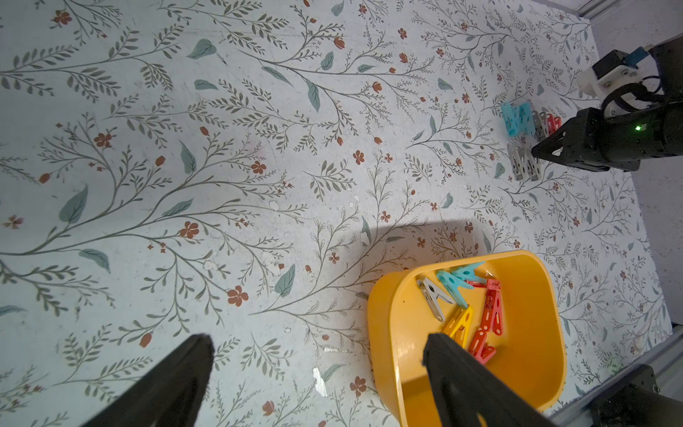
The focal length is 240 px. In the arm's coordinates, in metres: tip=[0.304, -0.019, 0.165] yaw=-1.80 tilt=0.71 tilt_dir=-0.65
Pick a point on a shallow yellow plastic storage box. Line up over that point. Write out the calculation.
Shallow yellow plastic storage box: at (527, 363)
Spot straight below the gripper: (276, 289)
Error right in the picture: about 0.321 m
Error up in the picture: about -0.098 m
Picture right, in the arm's axes = (cos(yaw), sin(yaw)) = (cos(-1.80), sin(-1.80)) = (-0.227, -0.974)
Picture up, in the arm's axes = (-sin(yaw), cos(yaw)) = (0.974, -0.227)
Move = error right * picture right + error up * picture up = 0.321 * (-0.227, -0.974) + (-0.098) * (0.974, -0.227) = (-0.168, -0.290) m
New position = tip + move = (0.304, -0.019) + (-0.168, -0.290) = (0.136, -0.309) m
Length of the move = sqrt((-0.168)^2 + (-0.290)^2) = 0.335 m
Lined up before the move (within 0.02 m)? 0.335 >= 0.02, so no
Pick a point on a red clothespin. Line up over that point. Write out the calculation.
Red clothespin: at (482, 352)
Spot straight below the gripper: (276, 289)
Error right in the picture: about 0.281 m
Error up in the picture: about -0.091 m
Picture right, in the arm's axes = (cos(yaw), sin(yaw)) = (cos(-1.80), sin(-1.80)) = (-0.227, -0.974)
Picture up, in the arm's axes = (-sin(yaw), cos(yaw)) = (0.974, -0.227)
Move = error right * picture right + error up * picture up = 0.281 * (-0.227, -0.974) + (-0.091) * (0.974, -0.227) = (-0.152, -0.253) m
New position = tip + move = (0.304, -0.019) + (-0.152, -0.253) = (0.152, -0.272) m
Length of the move = sqrt((-0.152)^2 + (-0.253)^2) = 0.295 m
Lined up before the move (within 0.02 m)? 0.295 >= 0.02, so no
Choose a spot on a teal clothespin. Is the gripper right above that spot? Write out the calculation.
Teal clothespin: at (449, 280)
Spot straight below the gripper: (276, 289)
Error right in the picture: about 0.225 m
Error up in the picture: about 0.000 m
Picture right, in the arm's axes = (cos(yaw), sin(yaw)) = (cos(-1.80), sin(-1.80)) = (-0.227, -0.974)
Picture up, in the arm's axes = (-sin(yaw), cos(yaw)) = (0.974, -0.227)
Move = error right * picture right + error up * picture up = 0.225 * (-0.227, -0.974) + 0.000 * (0.974, -0.227) = (-0.051, -0.219) m
New position = tip + move = (0.304, -0.019) + (-0.051, -0.219) = (0.253, -0.238) m
Length of the move = sqrt((-0.051)^2 + (-0.219)^2) = 0.225 m
Lined up (within 0.02 m)? 0.225 >= 0.02, so no
